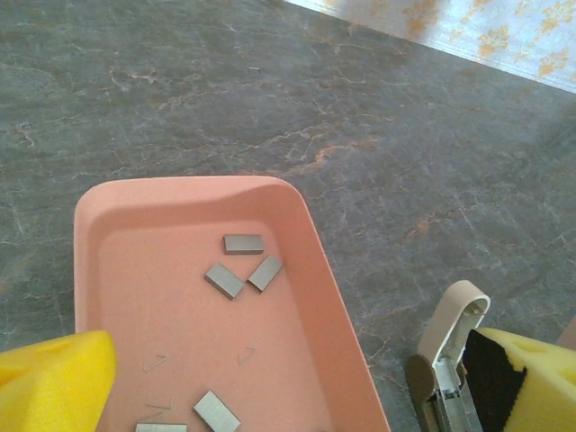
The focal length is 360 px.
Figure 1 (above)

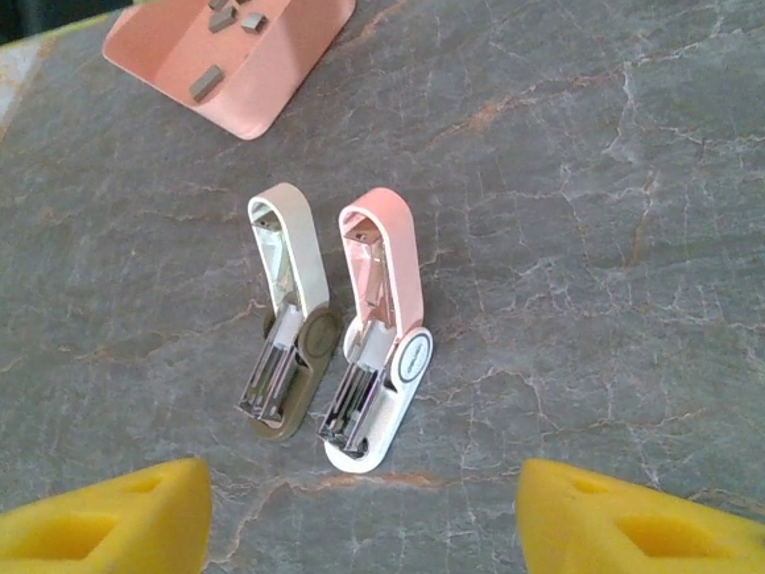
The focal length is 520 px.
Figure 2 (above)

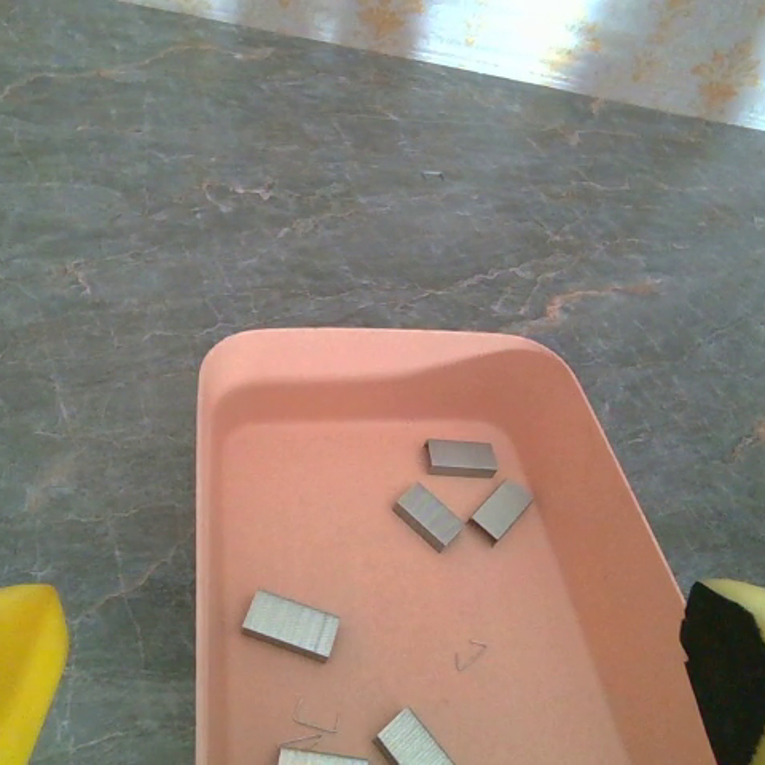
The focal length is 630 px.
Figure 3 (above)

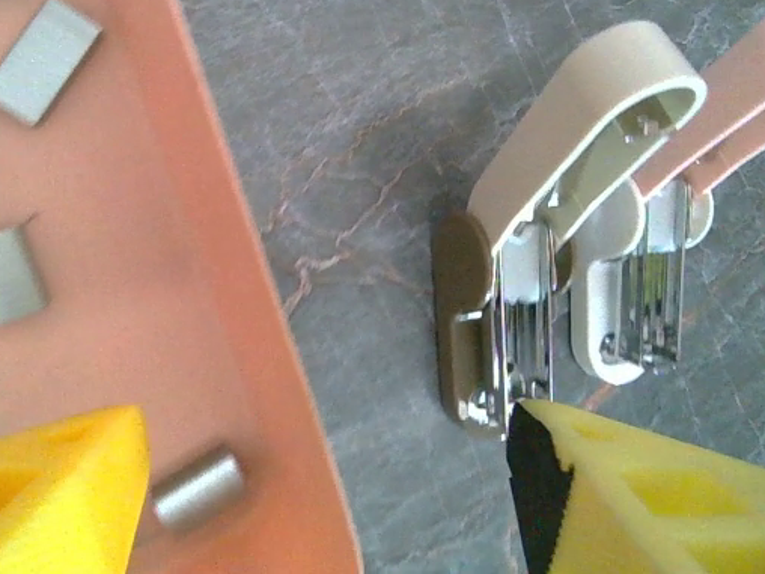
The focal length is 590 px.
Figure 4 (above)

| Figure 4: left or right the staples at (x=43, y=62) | left |
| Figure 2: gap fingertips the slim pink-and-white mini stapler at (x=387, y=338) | 11.3 centimetres |
